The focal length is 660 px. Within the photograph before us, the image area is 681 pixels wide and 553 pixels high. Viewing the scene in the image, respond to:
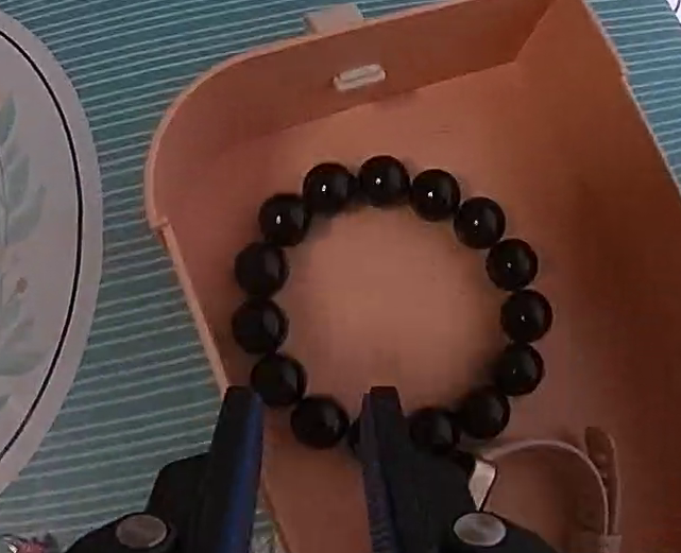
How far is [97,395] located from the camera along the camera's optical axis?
0.579ft

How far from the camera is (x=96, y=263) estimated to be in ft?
0.61

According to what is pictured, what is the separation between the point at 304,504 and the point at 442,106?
0.13m

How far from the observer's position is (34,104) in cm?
19.3

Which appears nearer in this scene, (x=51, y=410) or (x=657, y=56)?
(x=51, y=410)

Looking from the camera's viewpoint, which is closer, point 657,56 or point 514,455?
point 514,455

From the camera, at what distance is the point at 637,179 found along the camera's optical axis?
17.4 centimetres

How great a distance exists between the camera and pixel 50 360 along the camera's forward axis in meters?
0.18

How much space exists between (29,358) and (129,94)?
89 millimetres

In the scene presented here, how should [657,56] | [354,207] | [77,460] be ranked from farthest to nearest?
[657,56] > [354,207] > [77,460]

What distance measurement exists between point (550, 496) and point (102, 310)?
143 mm

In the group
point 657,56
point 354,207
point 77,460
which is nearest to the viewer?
point 77,460

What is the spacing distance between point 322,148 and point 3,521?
0.15 m

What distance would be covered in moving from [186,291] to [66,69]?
0.11 meters

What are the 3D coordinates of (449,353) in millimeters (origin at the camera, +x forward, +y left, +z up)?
(189, -32, -23)

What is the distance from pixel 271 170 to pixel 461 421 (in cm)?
9.1

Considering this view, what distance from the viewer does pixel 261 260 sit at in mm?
175

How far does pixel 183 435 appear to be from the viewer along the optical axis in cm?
17.7

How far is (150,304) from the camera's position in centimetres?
18.4

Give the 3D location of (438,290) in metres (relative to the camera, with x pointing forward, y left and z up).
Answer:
(0.193, -0.029, -0.004)

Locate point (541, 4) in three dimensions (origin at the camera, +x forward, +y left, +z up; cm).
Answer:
(18.0, -6.2, 8.2)

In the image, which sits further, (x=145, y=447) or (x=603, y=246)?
(x=603, y=246)

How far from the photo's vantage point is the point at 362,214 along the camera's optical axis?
19.4 centimetres
